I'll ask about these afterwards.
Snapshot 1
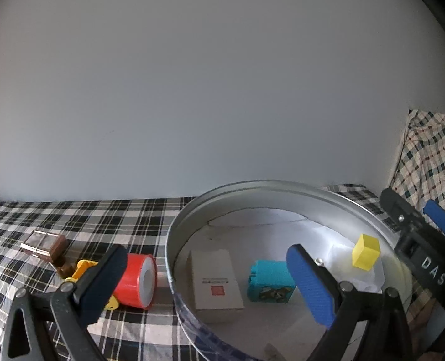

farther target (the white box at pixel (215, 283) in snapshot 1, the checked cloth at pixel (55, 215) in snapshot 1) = The checked cloth.
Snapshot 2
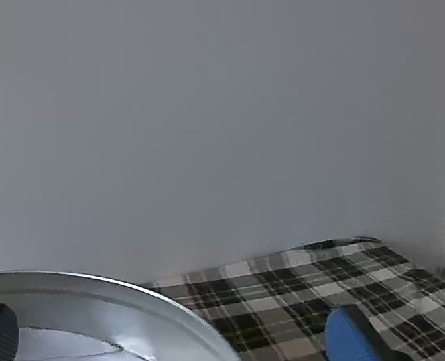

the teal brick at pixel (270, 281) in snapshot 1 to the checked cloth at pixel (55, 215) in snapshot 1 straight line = 0.383 m.
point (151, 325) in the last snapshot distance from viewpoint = 0.248 m.
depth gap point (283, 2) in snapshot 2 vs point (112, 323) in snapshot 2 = 0.115 m.
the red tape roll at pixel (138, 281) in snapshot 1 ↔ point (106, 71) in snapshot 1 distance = 0.329 m.
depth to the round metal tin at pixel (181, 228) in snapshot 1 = 0.200 m.
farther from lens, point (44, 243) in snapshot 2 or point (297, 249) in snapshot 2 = Point (297, 249) in snapshot 2.
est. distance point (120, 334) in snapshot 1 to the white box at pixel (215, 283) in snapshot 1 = 0.105 m.
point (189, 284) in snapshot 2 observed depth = 0.385 m.
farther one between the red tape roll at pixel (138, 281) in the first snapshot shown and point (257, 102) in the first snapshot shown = Point (257, 102) in the first snapshot shown.
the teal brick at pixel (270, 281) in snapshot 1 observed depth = 0.150 m.
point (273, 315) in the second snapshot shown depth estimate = 0.331 m.
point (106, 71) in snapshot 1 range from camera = 0.250 m.
